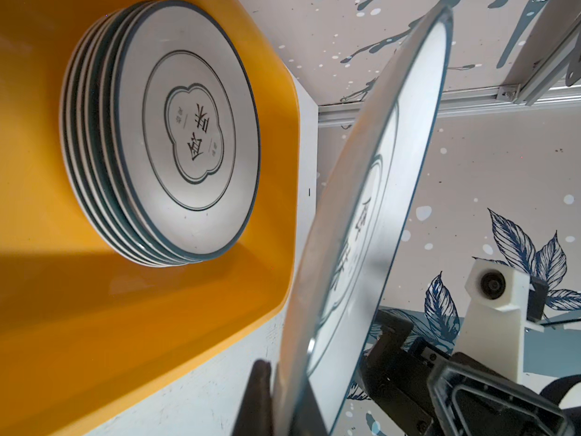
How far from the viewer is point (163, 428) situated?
284mm

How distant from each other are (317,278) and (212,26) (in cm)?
24.5

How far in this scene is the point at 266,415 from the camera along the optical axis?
74mm

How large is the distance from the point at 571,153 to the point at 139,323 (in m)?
0.780

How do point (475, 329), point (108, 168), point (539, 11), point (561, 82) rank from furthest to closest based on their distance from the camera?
point (561, 82) → point (539, 11) → point (475, 329) → point (108, 168)

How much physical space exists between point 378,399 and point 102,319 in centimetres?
21.7

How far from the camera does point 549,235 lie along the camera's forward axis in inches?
24.74

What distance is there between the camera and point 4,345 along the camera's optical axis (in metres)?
0.158

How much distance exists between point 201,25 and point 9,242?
0.624ft

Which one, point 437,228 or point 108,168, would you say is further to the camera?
point 437,228

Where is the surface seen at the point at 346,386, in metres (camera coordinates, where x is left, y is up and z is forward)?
(-0.032, -0.092, 0.193)

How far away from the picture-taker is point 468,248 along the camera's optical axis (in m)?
0.677

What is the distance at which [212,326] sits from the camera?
0.848 ft

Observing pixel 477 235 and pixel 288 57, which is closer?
pixel 288 57

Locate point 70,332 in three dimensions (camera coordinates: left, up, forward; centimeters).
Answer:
(13.4, -6.5, 18.9)

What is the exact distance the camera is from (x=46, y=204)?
0.578 feet

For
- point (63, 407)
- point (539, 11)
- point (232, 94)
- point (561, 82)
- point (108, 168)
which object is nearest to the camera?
point (63, 407)

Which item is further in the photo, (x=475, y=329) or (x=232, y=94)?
(x=232, y=94)

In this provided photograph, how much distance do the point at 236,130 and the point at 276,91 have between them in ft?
0.285

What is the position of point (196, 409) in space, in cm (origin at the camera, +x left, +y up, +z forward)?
(9.6, -18.1, 32.9)

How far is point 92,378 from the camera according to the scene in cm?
15.9

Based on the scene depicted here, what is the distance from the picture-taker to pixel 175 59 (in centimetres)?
22.1

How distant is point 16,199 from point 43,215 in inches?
0.66
